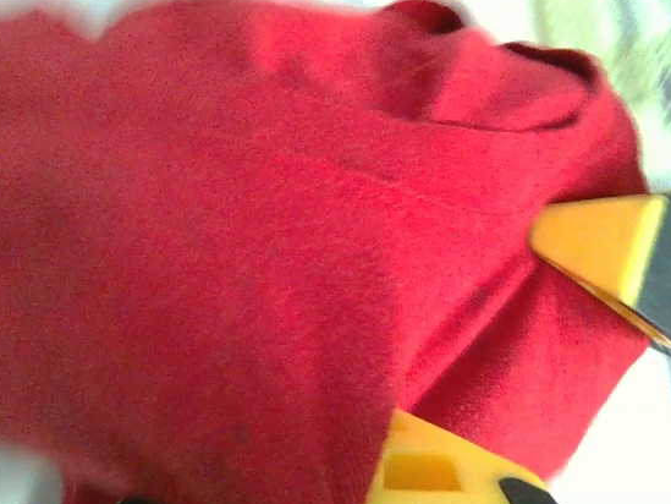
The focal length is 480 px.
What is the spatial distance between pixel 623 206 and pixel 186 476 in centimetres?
14.9

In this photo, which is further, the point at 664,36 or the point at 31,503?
the point at 664,36

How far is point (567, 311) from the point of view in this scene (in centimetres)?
16.7

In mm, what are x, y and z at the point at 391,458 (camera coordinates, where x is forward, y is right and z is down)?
(71, 8, 31)

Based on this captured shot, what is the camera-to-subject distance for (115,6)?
153 millimetres

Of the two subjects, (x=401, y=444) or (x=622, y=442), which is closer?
(x=401, y=444)

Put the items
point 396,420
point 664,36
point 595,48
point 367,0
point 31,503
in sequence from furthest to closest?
point 664,36, point 595,48, point 367,0, point 31,503, point 396,420

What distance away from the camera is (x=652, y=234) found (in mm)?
148

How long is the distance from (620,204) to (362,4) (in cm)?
17.1

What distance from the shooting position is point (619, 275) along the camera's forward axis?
0.495ft

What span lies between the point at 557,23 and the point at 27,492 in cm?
50.9

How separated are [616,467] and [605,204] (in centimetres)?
35.1

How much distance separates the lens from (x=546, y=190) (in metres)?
0.157

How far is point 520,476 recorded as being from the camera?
0.212 ft

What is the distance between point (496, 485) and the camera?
0.062 metres

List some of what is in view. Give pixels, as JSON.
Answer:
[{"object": "red t-shirt", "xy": [234, 224]}]

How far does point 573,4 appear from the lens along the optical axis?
432mm

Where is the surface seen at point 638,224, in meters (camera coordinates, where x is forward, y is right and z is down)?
(0.149, 0.095, -0.009)
